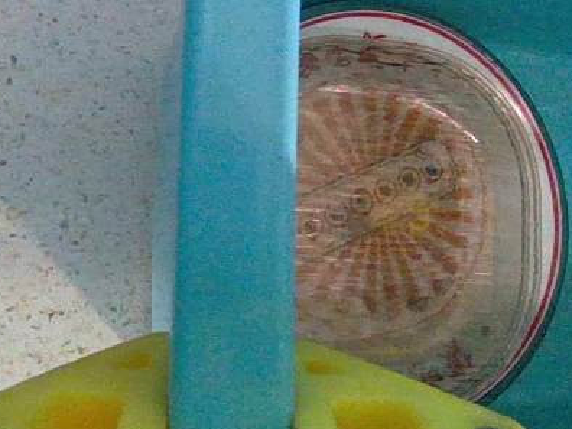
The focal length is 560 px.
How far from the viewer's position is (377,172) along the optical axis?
0.251 meters

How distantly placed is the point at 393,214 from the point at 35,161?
6.30 inches

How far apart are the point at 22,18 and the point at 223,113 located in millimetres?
240

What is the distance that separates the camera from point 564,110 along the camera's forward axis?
12.77 inches

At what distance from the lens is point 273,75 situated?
0.067 m

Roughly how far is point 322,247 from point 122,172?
0.098 m

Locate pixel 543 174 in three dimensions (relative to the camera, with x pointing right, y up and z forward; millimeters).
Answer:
(111, 18, 256)

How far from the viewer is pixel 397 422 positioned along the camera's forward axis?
74 millimetres

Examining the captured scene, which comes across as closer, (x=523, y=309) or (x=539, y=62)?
(x=523, y=309)

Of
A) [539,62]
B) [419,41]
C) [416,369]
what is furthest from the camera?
[539,62]

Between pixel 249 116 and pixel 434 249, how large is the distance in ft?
0.638

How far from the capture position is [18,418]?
0.064 metres

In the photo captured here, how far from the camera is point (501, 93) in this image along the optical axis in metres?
0.257

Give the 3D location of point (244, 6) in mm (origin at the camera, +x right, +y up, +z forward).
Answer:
(-5, 25, 66)

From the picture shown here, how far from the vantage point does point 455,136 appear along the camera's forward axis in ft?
0.844

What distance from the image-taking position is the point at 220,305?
0.211ft

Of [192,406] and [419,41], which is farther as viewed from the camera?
[419,41]

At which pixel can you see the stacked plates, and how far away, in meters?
(395, 207), 0.249 meters
